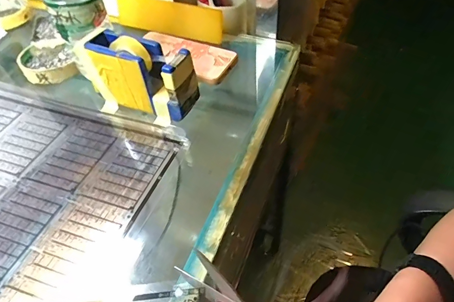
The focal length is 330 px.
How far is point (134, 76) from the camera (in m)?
0.383
